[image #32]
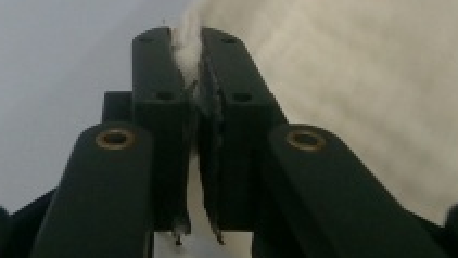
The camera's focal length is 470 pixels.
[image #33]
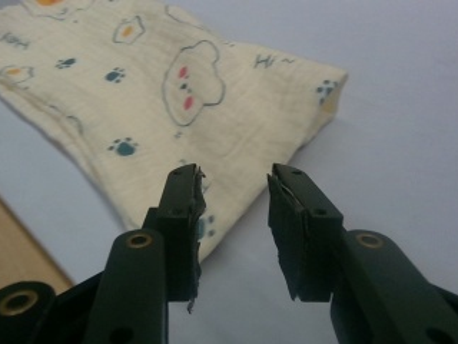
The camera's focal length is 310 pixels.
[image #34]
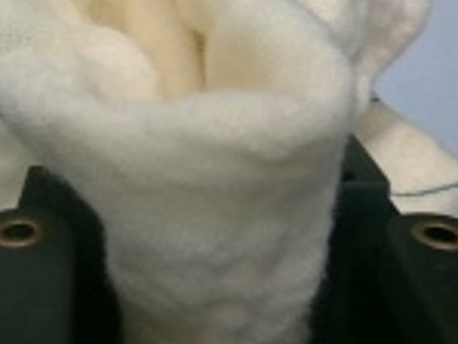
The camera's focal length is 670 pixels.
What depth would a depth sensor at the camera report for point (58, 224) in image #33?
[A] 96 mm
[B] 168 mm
[B] 168 mm

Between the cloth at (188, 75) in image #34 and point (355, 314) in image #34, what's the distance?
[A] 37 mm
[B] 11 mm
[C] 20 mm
[A] 37 mm

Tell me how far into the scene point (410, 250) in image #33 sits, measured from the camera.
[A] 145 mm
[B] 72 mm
[A] 145 mm

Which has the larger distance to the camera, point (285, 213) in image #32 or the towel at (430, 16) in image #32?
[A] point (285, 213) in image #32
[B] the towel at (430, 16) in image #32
[B] the towel at (430, 16) in image #32

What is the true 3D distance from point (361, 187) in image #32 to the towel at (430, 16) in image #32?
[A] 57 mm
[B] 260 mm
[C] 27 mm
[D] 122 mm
[D] 122 mm

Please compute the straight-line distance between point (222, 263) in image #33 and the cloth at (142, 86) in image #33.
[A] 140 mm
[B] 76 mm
[A] 140 mm

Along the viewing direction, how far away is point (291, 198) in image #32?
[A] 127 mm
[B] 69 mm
[B] 69 mm

